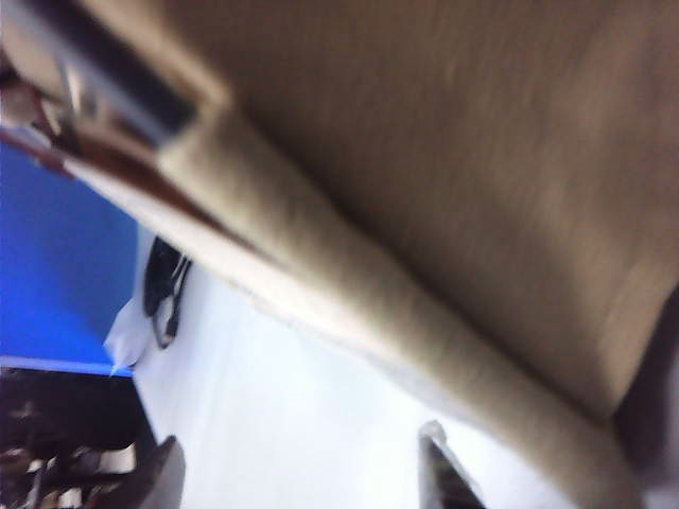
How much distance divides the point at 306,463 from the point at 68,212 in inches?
19.32

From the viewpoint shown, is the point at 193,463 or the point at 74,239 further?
the point at 74,239

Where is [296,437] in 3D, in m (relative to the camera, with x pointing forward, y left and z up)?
(0.242, 0.025, -0.092)

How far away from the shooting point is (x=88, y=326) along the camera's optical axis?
60.7 cm

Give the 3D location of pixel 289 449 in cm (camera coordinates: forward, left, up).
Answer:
(24.6, 2.9, -10.0)

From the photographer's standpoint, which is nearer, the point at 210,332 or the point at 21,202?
the point at 210,332

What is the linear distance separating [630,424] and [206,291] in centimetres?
36.9

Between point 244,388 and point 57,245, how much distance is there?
397 millimetres

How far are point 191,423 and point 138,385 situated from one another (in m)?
0.240

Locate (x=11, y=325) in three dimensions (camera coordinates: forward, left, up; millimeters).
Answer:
(566, 391, -84)

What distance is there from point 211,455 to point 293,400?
0.121 m

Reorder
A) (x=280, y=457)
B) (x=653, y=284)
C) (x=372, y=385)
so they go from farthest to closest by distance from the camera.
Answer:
(x=280, y=457) > (x=372, y=385) > (x=653, y=284)

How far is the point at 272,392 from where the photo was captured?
0.276m

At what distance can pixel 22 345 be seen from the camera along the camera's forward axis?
1.885ft

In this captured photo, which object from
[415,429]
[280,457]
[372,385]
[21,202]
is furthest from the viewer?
[21,202]

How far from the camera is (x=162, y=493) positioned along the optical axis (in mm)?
91

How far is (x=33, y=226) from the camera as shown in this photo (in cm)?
56.3

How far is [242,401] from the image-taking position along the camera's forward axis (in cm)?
30.9

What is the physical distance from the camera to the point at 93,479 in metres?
1.697

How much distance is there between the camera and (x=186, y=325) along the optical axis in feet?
1.514

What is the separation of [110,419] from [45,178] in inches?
54.11

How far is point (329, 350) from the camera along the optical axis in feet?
0.766

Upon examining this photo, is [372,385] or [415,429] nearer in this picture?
[415,429]
